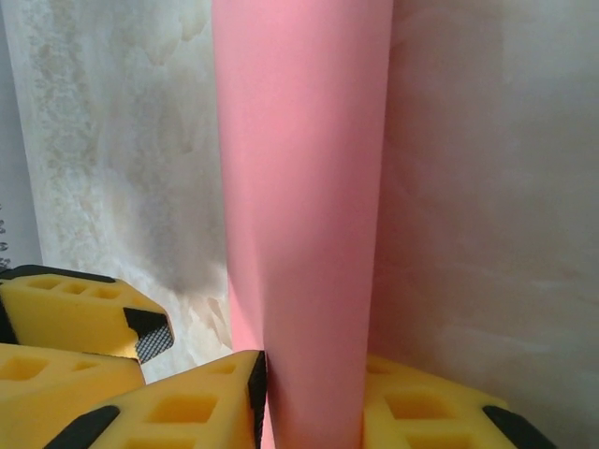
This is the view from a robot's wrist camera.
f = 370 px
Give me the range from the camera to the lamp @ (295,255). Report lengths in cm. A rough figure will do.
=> no lamp in this image
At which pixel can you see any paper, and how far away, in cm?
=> (309,187), 6 centimeters
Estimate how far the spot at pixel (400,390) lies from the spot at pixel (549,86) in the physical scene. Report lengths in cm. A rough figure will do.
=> 6 centimeters
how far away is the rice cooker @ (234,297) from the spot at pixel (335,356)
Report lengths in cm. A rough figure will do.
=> not in the image
